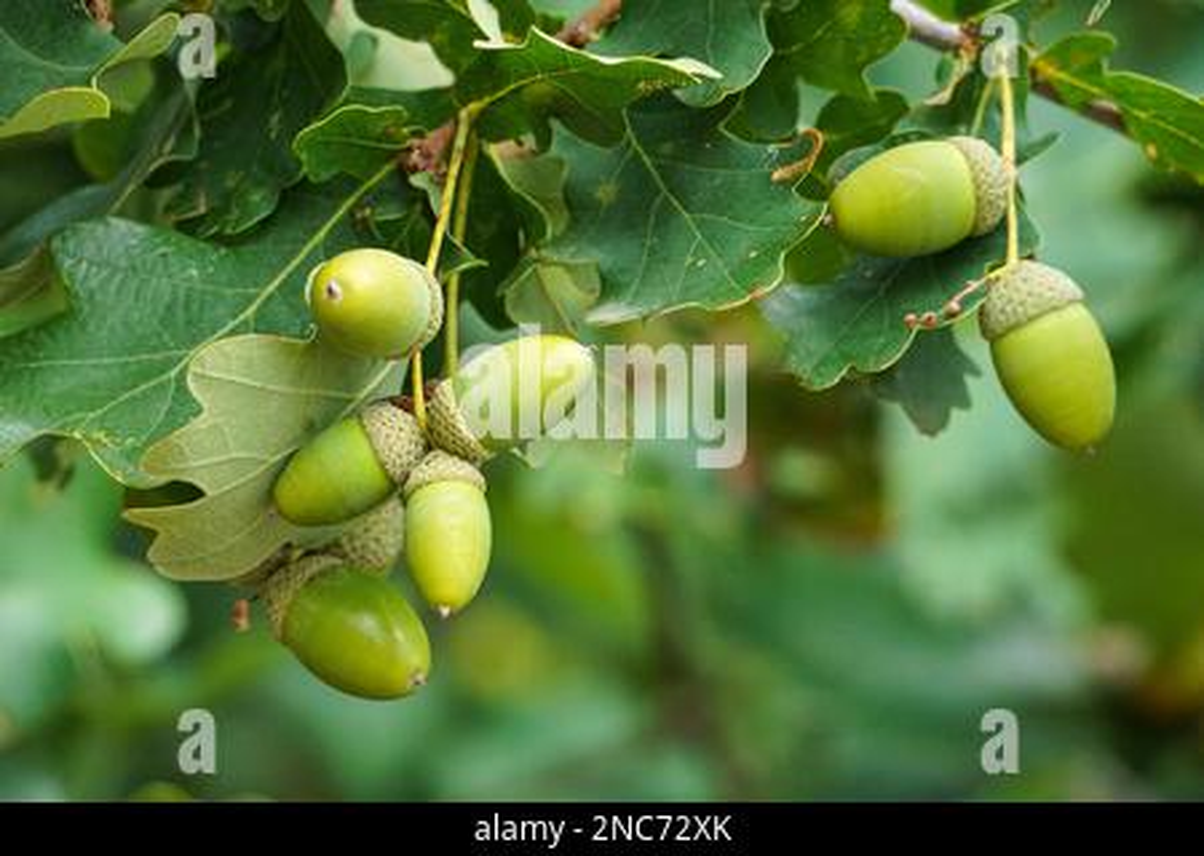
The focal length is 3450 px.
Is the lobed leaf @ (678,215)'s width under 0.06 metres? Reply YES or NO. YES
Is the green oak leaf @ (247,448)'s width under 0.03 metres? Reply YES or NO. NO
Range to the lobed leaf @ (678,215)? 0.539 metres
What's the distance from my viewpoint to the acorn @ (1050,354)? 0.519 metres
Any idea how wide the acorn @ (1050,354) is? 0.017 metres
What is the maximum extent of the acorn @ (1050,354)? 0.029 metres
